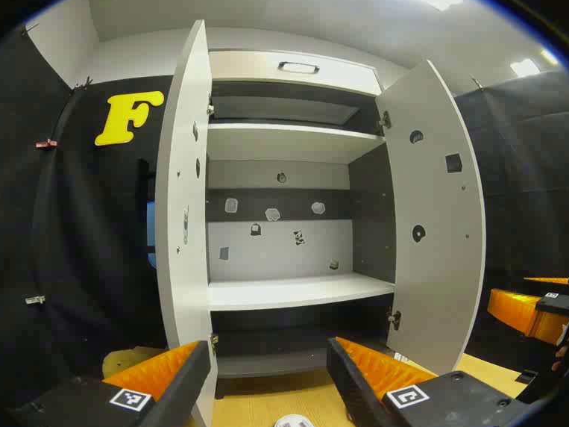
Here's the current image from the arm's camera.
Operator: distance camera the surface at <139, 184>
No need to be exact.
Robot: About 77 cm
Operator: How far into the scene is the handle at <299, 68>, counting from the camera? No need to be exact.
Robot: About 62 cm
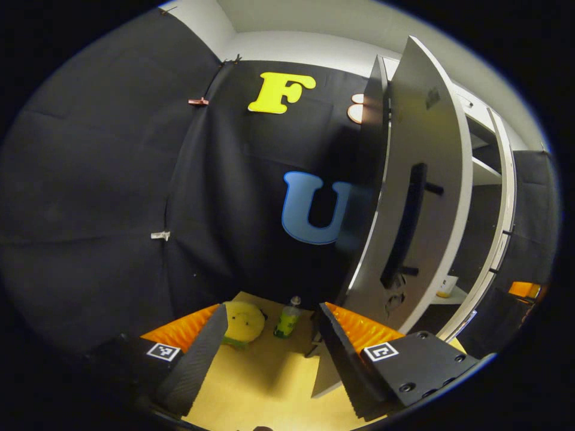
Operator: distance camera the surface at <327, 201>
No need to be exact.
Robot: About 74 cm
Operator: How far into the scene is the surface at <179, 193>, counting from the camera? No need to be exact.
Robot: About 76 cm
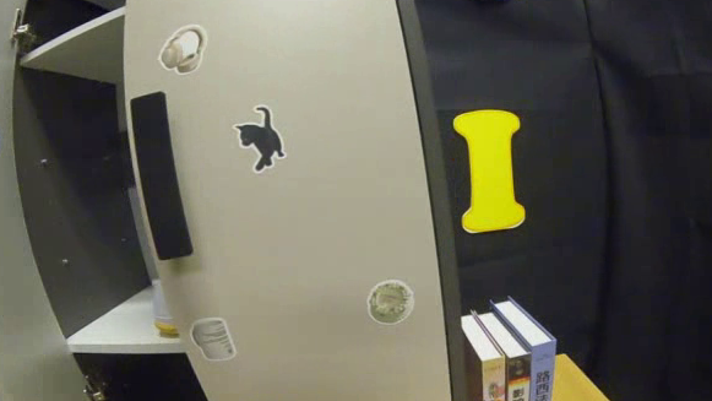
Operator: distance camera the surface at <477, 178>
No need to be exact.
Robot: About 85 cm
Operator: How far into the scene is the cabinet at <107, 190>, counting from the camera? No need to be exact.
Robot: About 59 cm
